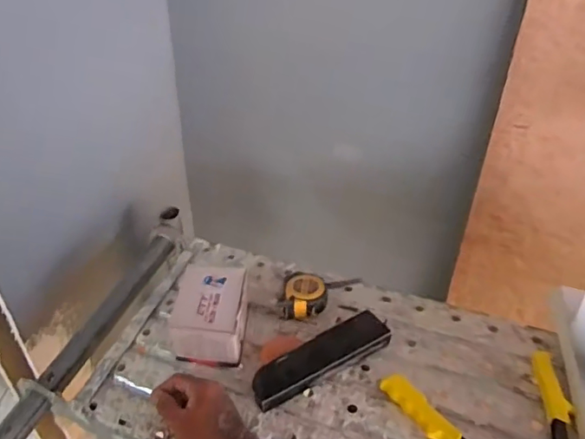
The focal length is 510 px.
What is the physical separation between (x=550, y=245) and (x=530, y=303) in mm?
158

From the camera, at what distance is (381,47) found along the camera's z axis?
985 millimetres

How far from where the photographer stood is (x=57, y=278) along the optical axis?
0.857 meters

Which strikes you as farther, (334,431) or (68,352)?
(68,352)

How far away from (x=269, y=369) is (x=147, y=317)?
222mm

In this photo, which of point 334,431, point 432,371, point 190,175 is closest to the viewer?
point 334,431

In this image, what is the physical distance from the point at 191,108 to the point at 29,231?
19.05 inches

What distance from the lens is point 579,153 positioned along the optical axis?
0.880 meters

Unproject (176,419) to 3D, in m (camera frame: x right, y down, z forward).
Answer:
(-0.145, 0.242, 0.612)

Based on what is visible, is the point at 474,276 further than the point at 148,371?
Yes

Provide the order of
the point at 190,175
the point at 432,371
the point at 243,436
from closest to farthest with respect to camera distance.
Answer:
the point at 243,436 < the point at 432,371 < the point at 190,175

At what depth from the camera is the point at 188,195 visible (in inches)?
48.36

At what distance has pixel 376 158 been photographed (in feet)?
3.432

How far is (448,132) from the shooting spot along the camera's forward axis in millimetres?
1003

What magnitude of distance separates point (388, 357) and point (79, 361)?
0.467m

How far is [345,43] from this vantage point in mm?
996

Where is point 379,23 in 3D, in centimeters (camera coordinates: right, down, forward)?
(14.9, -36.0, 97.0)

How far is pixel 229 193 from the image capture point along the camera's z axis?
1184 millimetres

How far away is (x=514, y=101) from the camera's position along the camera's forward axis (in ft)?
2.814

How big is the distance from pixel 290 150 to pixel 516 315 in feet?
1.796

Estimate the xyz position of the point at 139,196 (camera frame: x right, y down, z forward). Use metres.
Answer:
(-0.335, -0.050, 1.058)

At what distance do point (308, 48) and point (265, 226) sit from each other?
39.5 centimetres

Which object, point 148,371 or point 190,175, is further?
point 190,175
